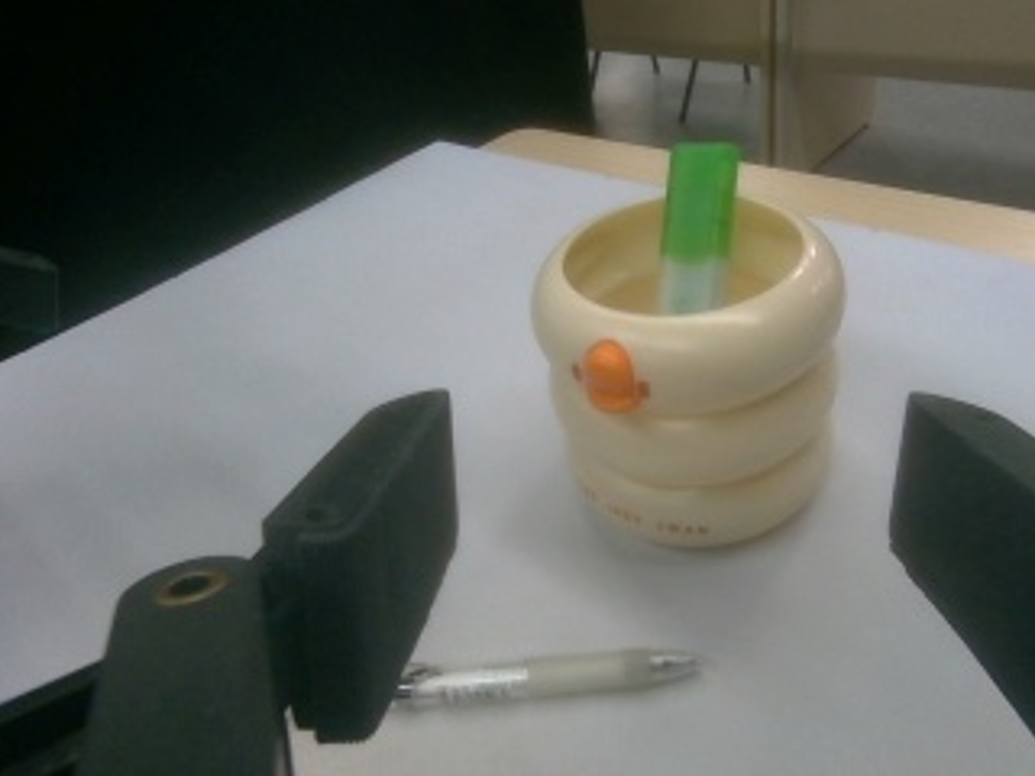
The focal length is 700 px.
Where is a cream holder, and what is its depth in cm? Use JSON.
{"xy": [693, 396], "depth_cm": 20.3}
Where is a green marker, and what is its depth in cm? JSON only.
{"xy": [703, 163], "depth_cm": 23.7}
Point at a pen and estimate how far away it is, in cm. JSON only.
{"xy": [629, 670], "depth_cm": 21.7}
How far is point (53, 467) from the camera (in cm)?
34.1
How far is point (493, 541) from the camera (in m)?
0.27
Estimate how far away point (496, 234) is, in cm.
47.1
